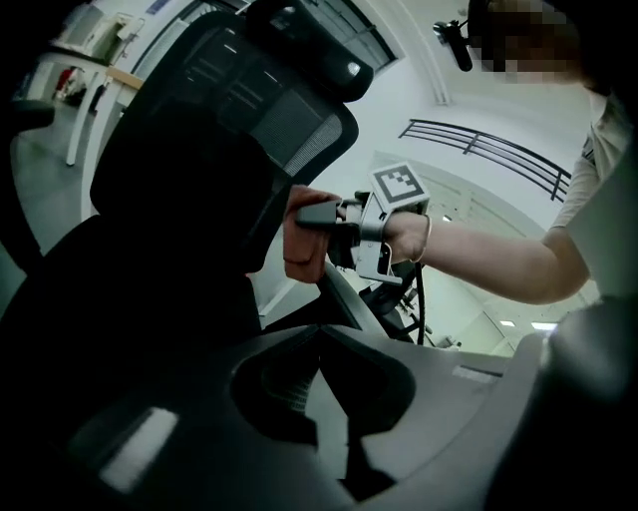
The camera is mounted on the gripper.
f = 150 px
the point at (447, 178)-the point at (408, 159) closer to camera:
the point at (447, 178)
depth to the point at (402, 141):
2.27 m
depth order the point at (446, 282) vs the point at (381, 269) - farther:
the point at (446, 282)
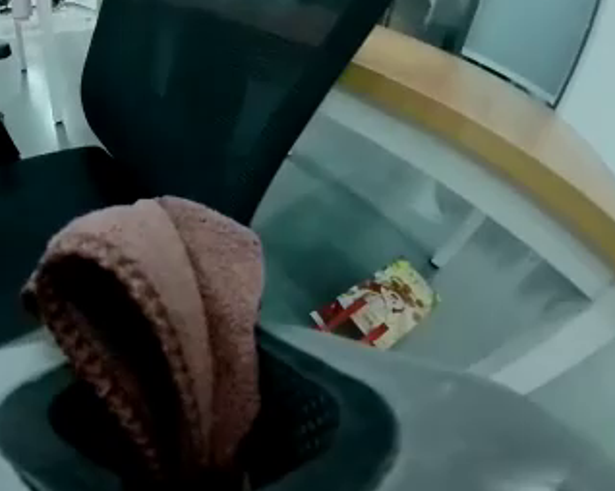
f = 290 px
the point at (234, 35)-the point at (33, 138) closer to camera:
the point at (234, 35)
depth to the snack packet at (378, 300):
0.90 m
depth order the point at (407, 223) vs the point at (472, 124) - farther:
the point at (407, 223)
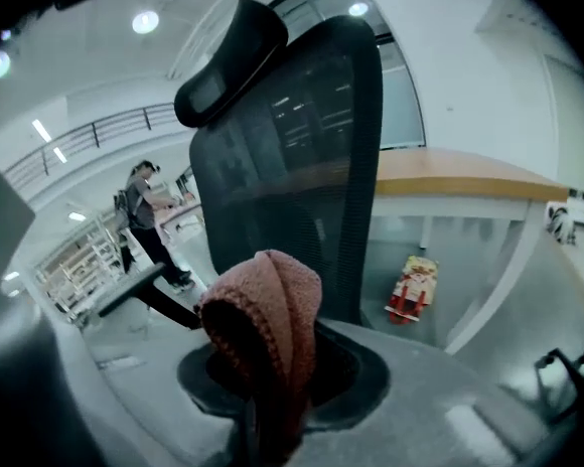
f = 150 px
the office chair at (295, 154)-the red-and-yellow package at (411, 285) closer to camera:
the office chair
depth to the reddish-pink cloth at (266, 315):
0.07 m
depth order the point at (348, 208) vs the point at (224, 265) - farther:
the point at (224, 265)
